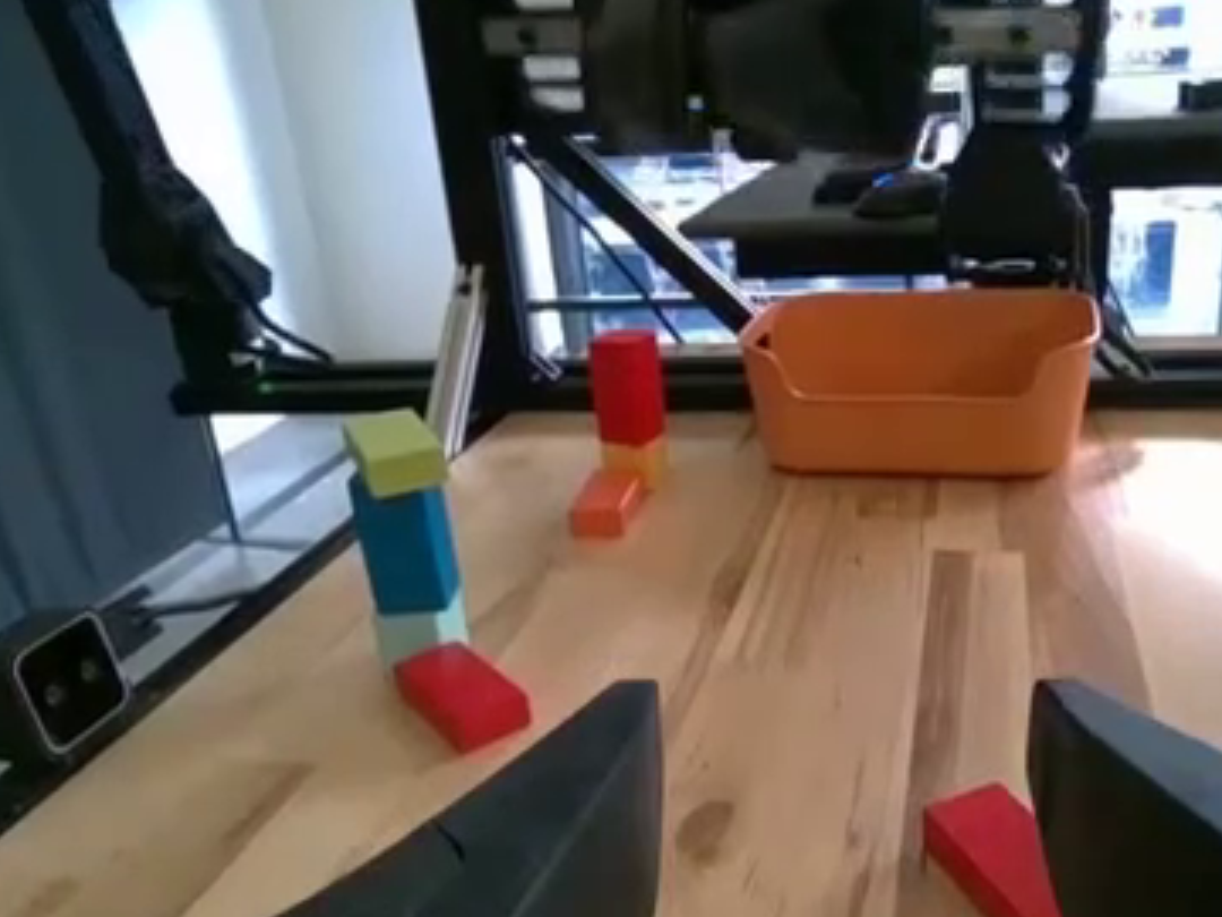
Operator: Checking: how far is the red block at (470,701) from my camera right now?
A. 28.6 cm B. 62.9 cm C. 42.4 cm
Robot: C. 42.4 cm
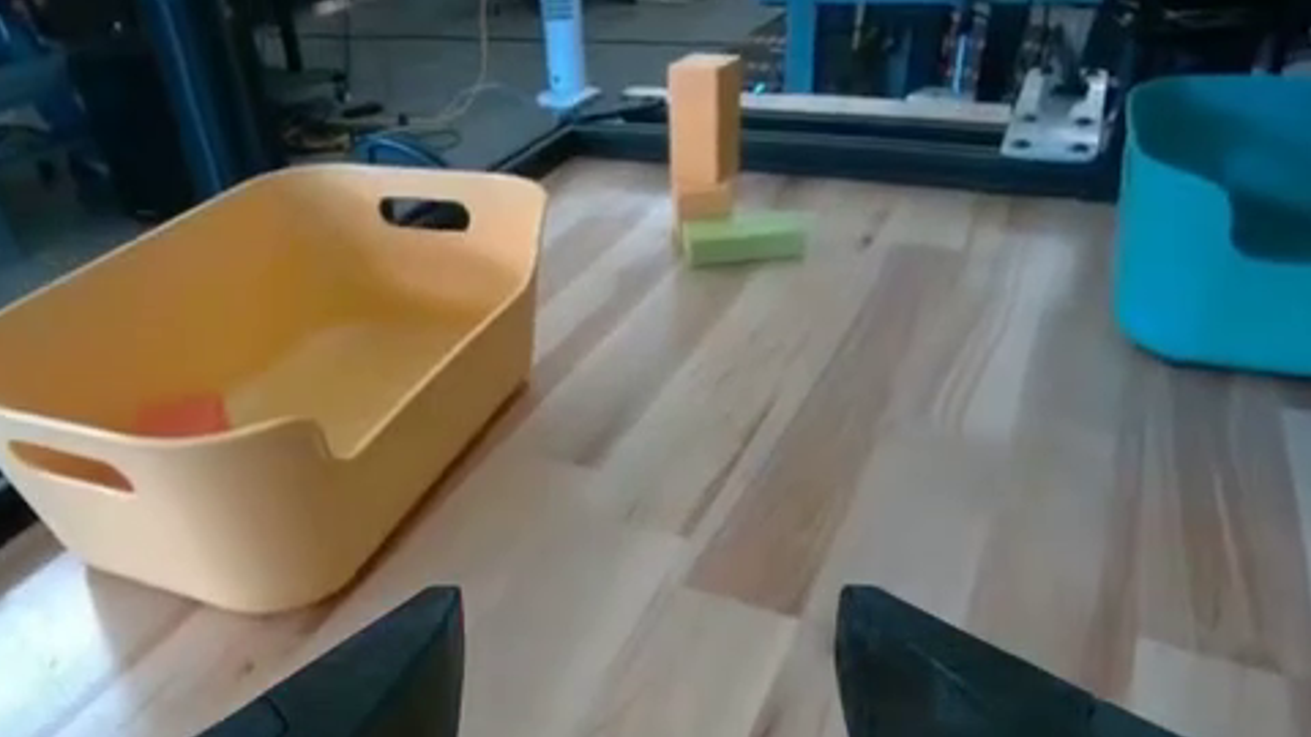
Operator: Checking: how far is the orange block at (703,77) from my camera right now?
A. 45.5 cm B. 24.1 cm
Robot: A. 45.5 cm
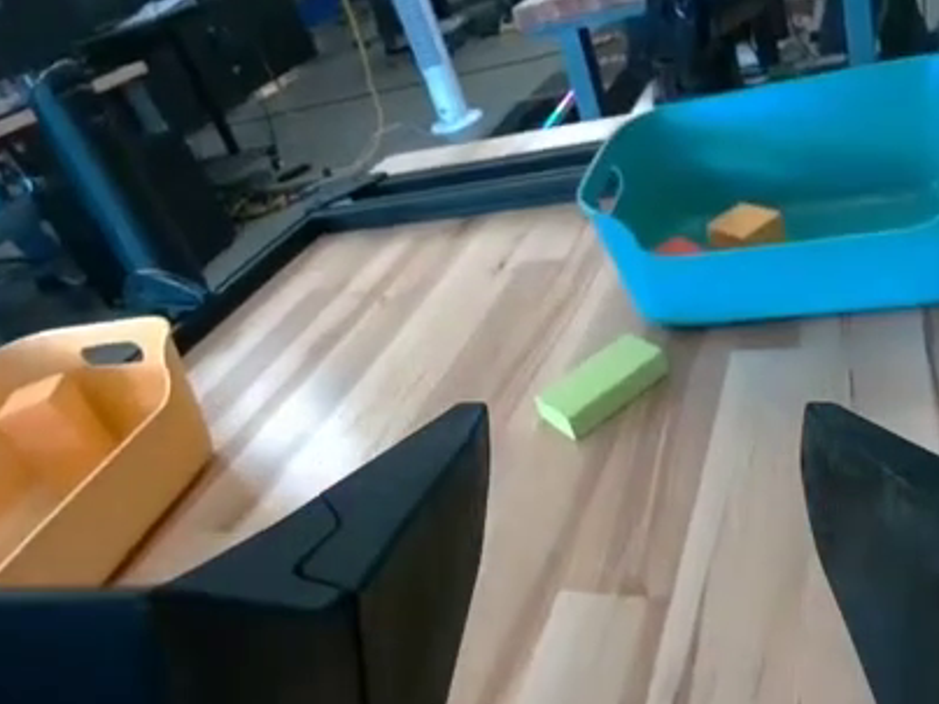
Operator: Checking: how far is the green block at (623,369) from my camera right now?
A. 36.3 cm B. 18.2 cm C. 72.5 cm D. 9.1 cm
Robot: A. 36.3 cm
